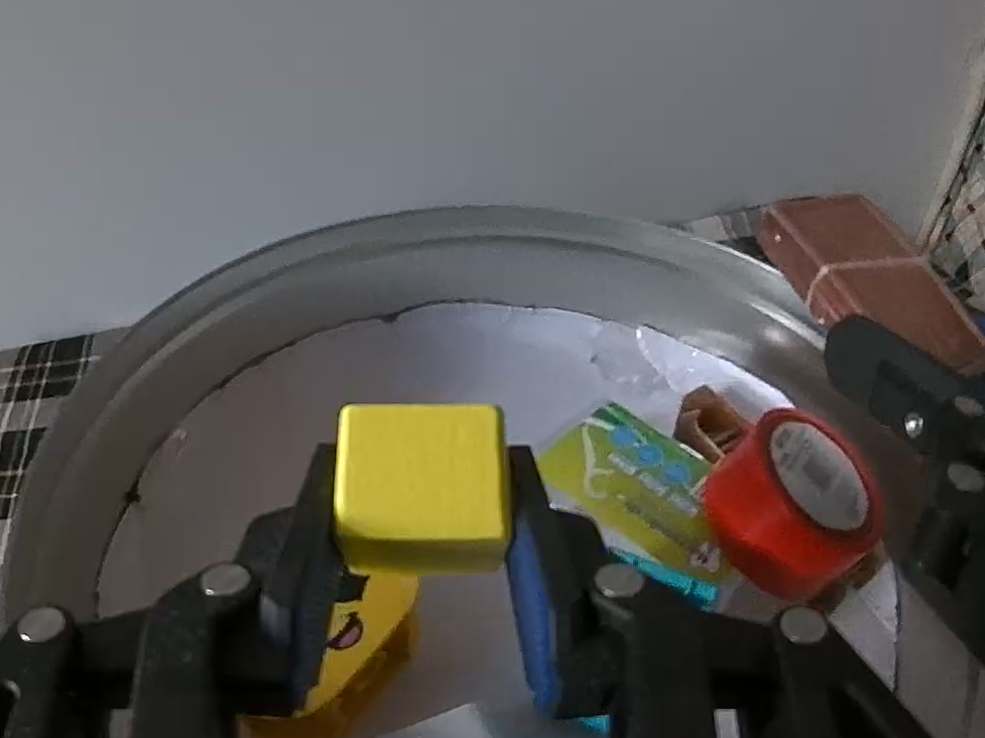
Of the red tape roll and the yellow block @ [419, 482], the more distant from the viewpoint is the red tape roll.
The physical width of the yellow block @ [419, 482] comes out to 3 centimetres.
